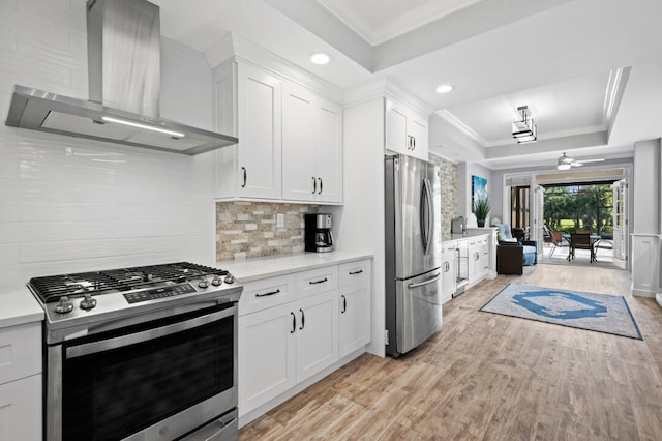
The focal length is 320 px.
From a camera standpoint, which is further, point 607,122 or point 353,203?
point 607,122

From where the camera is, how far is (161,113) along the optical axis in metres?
2.16

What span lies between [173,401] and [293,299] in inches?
34.9

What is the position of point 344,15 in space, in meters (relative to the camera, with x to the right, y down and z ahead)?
(0.10, -1.51, 2.39)

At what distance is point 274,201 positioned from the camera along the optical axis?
2.54 m

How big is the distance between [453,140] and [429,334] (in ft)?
11.2

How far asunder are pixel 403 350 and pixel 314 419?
3.63ft

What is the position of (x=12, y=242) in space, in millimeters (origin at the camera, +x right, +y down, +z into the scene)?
(-1559, 109, 1591)

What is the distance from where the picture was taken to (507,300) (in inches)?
188

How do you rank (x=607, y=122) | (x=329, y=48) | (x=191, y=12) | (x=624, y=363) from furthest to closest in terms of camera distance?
(x=607, y=122), (x=624, y=363), (x=329, y=48), (x=191, y=12)

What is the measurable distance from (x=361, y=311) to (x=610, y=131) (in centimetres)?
494

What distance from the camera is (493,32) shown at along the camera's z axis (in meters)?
2.13

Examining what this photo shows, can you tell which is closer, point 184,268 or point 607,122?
point 184,268

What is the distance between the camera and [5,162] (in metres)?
1.58

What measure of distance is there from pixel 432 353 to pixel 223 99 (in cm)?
281

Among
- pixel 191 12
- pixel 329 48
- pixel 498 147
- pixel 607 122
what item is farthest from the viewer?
pixel 498 147

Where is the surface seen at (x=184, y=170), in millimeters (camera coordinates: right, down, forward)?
(-1021, -350, 2264)

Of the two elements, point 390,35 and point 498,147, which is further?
point 498,147

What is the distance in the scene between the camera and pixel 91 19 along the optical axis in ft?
5.91

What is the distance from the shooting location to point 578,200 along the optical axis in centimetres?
1291

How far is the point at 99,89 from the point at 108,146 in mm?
312

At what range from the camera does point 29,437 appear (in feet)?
3.90

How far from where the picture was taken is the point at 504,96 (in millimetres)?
4262
